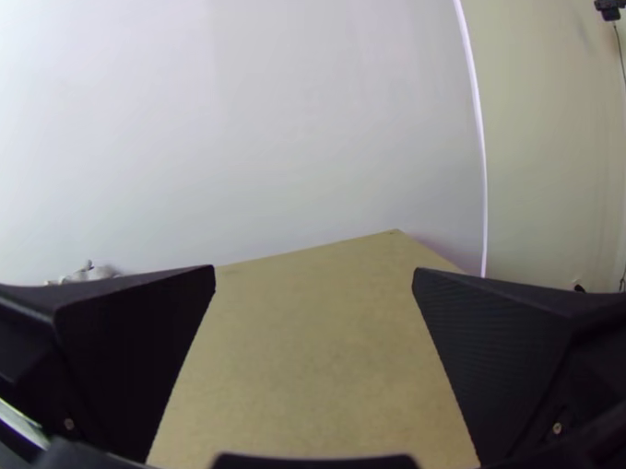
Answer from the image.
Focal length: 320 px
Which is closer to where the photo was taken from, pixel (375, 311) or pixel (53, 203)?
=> Pixel (375, 311)
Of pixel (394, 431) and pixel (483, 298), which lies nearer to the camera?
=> Pixel (483, 298)
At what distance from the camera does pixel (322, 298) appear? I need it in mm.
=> Roughly 401 millimetres
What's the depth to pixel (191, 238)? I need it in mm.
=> Roughly 572 millimetres
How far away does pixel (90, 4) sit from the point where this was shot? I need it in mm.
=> Roughly 390 millimetres
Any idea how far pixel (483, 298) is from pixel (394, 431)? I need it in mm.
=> Roughly 182 millimetres
